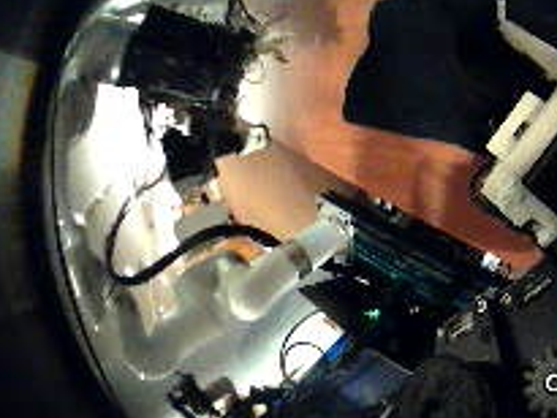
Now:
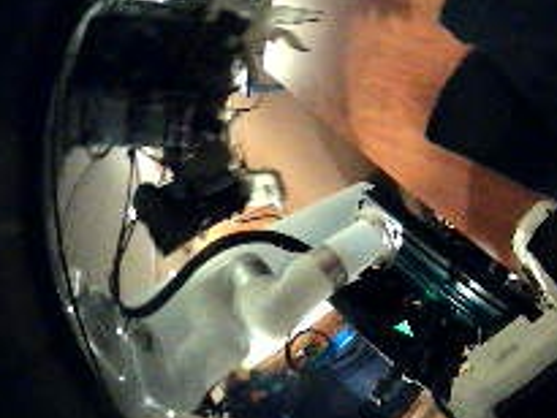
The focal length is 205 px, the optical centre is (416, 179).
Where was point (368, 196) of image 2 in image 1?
[323, 198]
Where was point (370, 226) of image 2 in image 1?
[328, 222]
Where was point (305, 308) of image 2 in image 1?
[276, 288]
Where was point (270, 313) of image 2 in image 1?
[245, 293]
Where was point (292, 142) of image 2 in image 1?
[275, 188]
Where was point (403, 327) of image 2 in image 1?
[373, 312]
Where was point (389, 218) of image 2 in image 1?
[341, 211]
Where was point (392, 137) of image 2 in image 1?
[323, 140]
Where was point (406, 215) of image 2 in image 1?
[356, 208]
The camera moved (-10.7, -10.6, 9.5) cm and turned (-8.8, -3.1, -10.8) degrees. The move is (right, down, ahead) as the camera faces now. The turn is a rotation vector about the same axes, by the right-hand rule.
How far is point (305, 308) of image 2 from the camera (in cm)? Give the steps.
In image 1: (276, 288)
Lens distortion: too large to triangulate
Depth by eye ≈ 28.3 cm
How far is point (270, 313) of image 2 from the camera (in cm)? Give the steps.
In image 1: (245, 293)
Lens distortion: too large to triangulate
Depth by eye ≈ 23.8 cm
